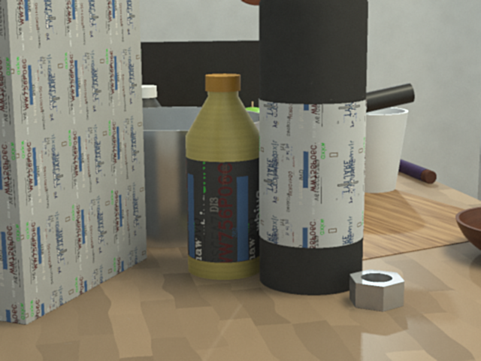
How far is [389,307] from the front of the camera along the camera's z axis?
66.8cm

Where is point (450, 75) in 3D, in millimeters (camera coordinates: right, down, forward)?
(935, -467, 3847)

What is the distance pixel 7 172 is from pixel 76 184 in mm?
78

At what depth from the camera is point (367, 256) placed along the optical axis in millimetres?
807

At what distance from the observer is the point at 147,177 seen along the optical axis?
0.828 m

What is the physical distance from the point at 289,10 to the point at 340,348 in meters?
0.256

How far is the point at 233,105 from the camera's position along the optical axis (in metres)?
0.731

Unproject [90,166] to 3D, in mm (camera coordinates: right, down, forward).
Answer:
(-123, -11, 707)

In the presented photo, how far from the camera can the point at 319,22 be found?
2.156ft

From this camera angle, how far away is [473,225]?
84.3 centimetres

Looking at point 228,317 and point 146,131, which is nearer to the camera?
point 228,317

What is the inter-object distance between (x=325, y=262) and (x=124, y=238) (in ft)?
0.611

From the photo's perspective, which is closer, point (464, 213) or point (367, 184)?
point (464, 213)

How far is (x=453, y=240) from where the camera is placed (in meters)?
0.862

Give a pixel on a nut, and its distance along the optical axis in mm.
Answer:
(376,290), 663 mm

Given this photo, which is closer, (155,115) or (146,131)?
(146,131)

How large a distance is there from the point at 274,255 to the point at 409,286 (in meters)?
0.119

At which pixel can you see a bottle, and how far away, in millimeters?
(222, 185), 725 millimeters

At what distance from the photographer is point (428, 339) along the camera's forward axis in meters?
0.609
